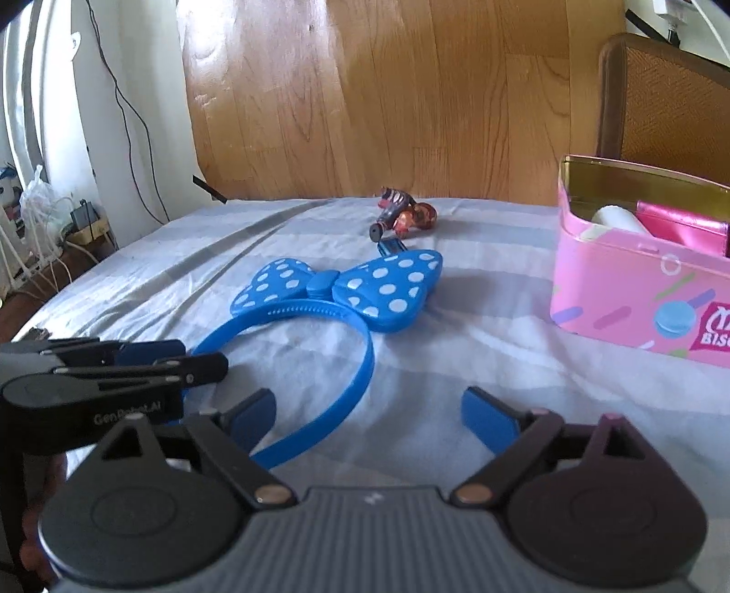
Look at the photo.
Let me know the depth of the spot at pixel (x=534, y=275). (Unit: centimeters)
24.3
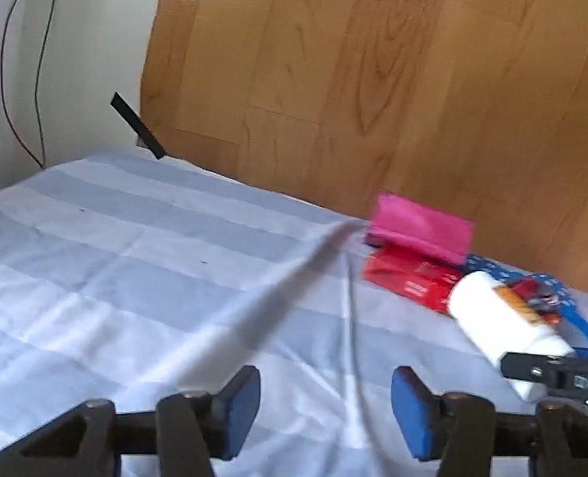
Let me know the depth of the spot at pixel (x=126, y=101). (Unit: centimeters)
55.9
